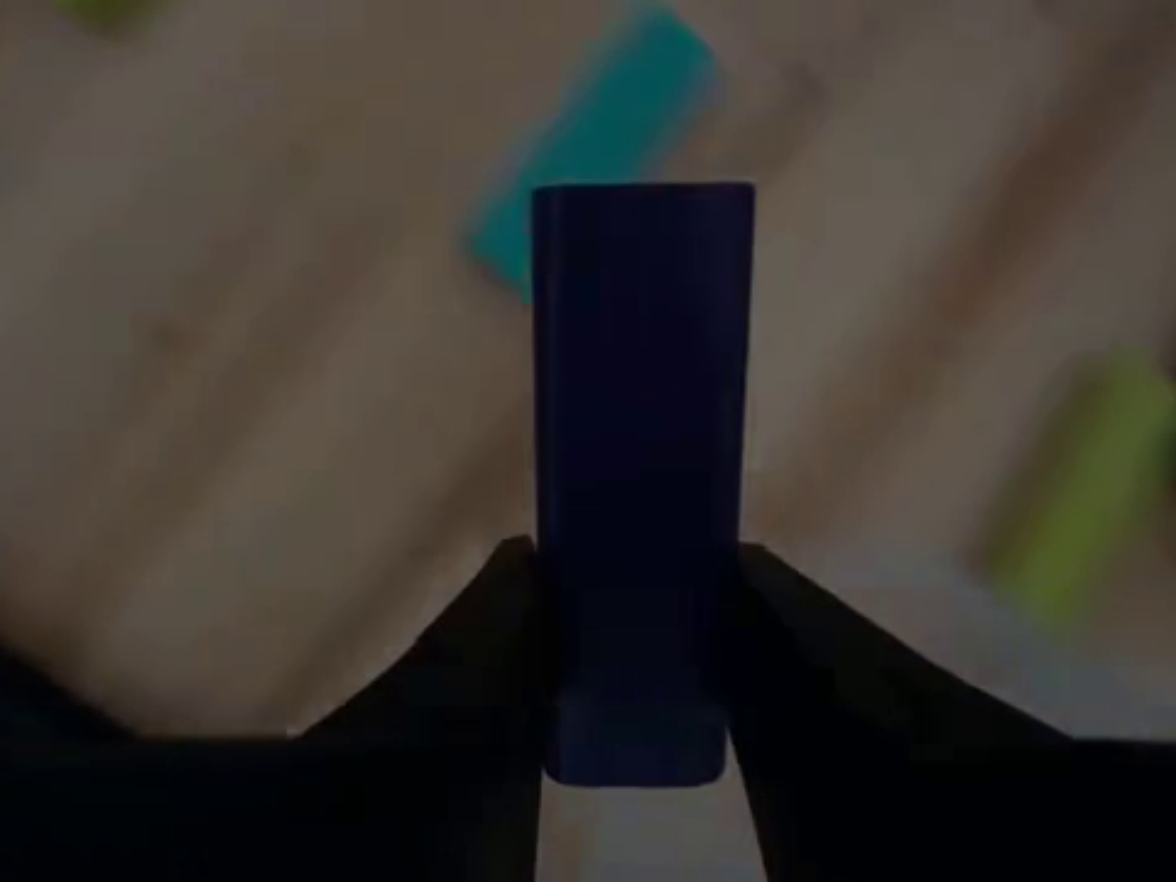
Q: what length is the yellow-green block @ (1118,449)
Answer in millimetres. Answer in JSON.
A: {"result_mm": 72}
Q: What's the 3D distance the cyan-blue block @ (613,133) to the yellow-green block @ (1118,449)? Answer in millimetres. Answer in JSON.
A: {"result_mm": 160}
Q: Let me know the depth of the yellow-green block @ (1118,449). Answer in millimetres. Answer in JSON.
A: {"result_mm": 213}
